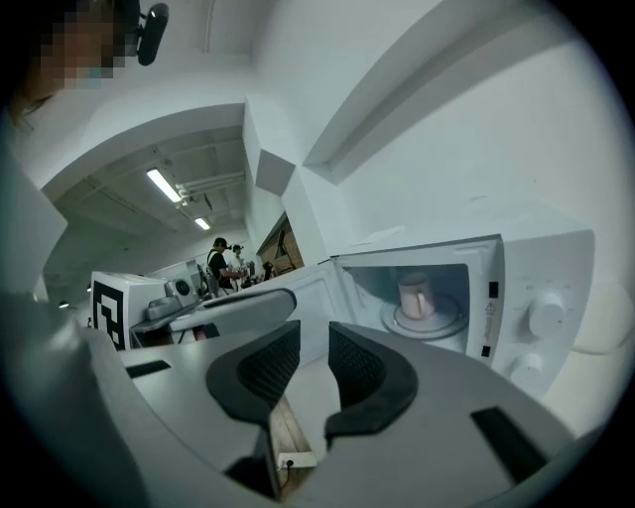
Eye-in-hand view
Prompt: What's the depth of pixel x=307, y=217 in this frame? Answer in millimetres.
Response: 831 millimetres

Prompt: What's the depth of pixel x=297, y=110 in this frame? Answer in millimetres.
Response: 597 millimetres

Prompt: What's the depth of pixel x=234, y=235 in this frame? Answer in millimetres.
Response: 5215 millimetres

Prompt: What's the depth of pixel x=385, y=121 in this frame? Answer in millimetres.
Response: 435 millimetres

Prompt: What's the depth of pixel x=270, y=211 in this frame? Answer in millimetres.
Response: 1785 millimetres

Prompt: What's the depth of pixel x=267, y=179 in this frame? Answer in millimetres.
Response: 925 millimetres

